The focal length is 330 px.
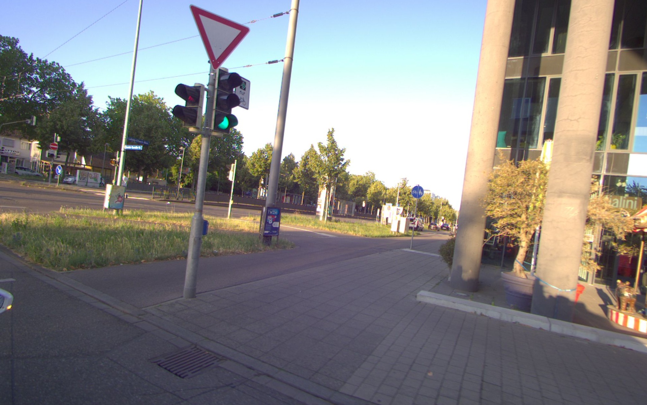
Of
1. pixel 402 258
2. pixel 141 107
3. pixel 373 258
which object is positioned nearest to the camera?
pixel 373 258

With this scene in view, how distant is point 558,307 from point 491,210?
2.00m

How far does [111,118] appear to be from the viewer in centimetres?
5411

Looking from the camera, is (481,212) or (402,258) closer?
(481,212)

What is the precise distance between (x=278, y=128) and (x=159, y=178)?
76079mm

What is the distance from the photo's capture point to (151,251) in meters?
7.12

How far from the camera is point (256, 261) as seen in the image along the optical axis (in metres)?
8.16

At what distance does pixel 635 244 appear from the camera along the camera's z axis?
7.83 metres

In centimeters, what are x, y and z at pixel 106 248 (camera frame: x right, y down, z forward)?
(-459, 75, 698)

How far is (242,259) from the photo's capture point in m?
8.15

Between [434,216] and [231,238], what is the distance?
73.3 meters

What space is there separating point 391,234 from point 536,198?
20.4 metres

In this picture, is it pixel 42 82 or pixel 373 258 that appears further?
pixel 42 82

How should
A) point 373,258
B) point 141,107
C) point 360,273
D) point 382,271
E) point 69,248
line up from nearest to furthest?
point 69,248, point 360,273, point 382,271, point 373,258, point 141,107

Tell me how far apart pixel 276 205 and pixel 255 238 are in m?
1.54

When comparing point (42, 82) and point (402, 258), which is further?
point (42, 82)

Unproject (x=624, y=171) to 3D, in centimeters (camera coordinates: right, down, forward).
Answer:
(1025, -132, 1138)

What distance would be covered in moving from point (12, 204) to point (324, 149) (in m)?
17.2

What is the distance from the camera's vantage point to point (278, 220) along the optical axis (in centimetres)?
1076

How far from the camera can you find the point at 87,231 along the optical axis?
28.2 ft

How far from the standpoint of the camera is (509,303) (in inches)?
254

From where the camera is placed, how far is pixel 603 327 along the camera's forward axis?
6.02 meters

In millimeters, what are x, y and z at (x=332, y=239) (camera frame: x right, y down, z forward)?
(330, 1247, 15778)
